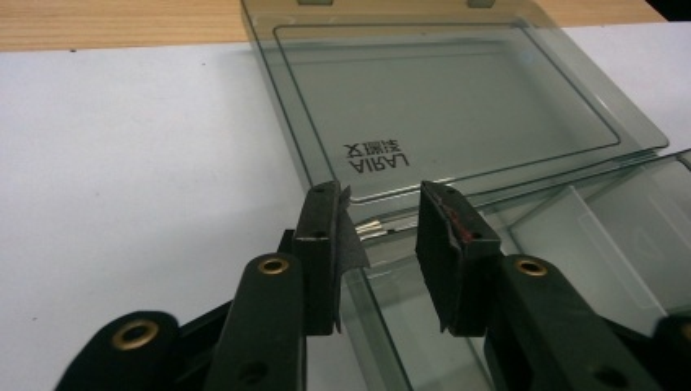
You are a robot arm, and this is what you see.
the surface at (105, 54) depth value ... 6.7 in
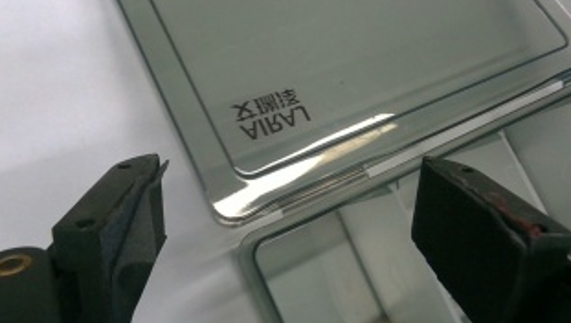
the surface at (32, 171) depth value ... 5.1 in
